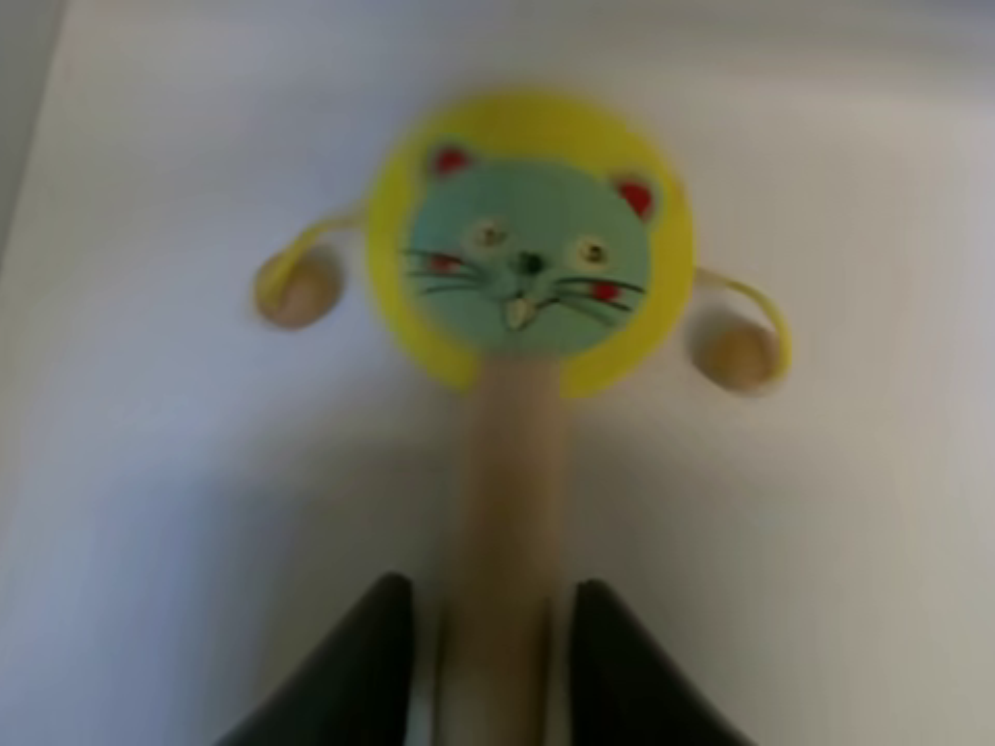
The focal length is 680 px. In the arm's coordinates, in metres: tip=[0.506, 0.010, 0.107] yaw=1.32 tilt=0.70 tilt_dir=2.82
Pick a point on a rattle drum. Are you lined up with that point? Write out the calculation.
Rattle drum: at (529, 249)
Going straight down, the gripper lands at: (491, 587)
Gap right in the image: about 0.004 m
Gap up in the image: about 0.052 m
Image right, in the arm's axes = (cos(yaw), sin(yaw)) = (cos(1.32), sin(1.32)) = (0.248, 0.969)
Image up, in the arm's axes = (-sin(yaw), cos(yaw)) = (-0.969, 0.248)
Move = gap right * image right + gap up * image up = 0.004 * (0.248, 0.969) + 0.052 * (-0.969, 0.248) = (-0.049, 0.017) m
Target = tip + move = (0.506, 0.010) + (-0.049, 0.017) = (0.457, 0.027) m
Distance to move = sqrt((-0.049)^2 + 0.017^2) = 0.052 m
Lined up (within 0.02 m)? 0.052 >= 0.02, so no
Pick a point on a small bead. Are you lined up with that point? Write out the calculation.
Small bead: at (297, 293)
Going straight down, the gripper lands at: (491, 587)
Gap right in the image: about -0.032 m
Gap up in the image: about 0.043 m
Image right, in the arm's axes = (cos(yaw), sin(yaw)) = (cos(1.32), sin(1.32)) = (0.248, 0.969)
Image up, in the arm's axes = (-sin(yaw), cos(yaw)) = (-0.969, 0.248)
Move = gap right * image right + gap up * image up = -0.032 * (0.248, 0.969) + 0.043 * (-0.969, 0.248) = (-0.050, -0.020) m
Target = tip + move = (0.506, 0.010) + (-0.050, -0.020) = (0.456, -0.010) m
Distance to move = sqrt((-0.050)^2 + (-0.020)^2) = 0.054 m
Lined up (within 0.02 m)? 0.054 >= 0.02, so no
